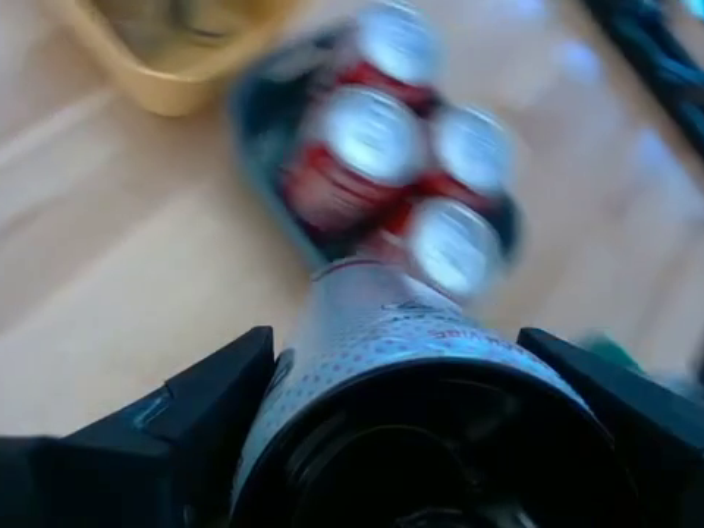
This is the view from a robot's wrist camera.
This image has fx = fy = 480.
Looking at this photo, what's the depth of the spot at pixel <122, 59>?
~0.274 m
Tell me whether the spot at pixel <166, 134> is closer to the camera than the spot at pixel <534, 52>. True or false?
true
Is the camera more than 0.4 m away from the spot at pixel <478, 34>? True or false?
true
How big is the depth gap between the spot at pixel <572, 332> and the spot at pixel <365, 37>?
~0.183 m
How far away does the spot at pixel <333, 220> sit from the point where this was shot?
~0.303 m
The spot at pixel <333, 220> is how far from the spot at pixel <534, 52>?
~0.350 m
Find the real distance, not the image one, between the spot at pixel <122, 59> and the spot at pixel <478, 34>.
~0.352 m
